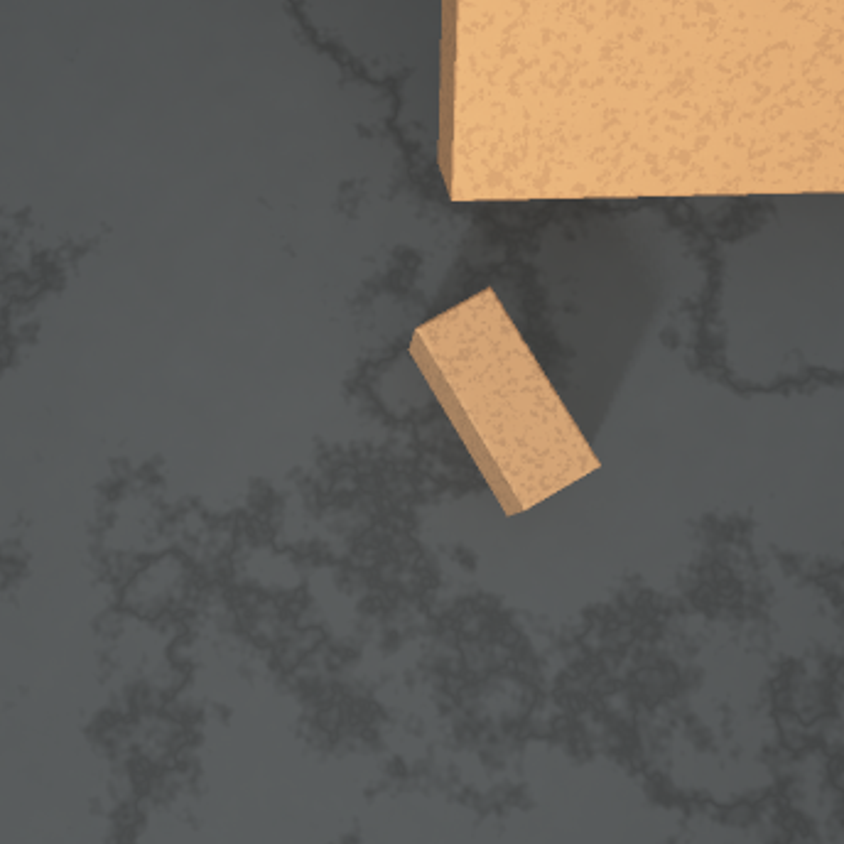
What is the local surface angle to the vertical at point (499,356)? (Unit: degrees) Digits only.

90

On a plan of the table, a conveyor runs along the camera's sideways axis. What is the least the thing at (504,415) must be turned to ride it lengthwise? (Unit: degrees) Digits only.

60

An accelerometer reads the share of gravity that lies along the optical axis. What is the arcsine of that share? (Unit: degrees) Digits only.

81

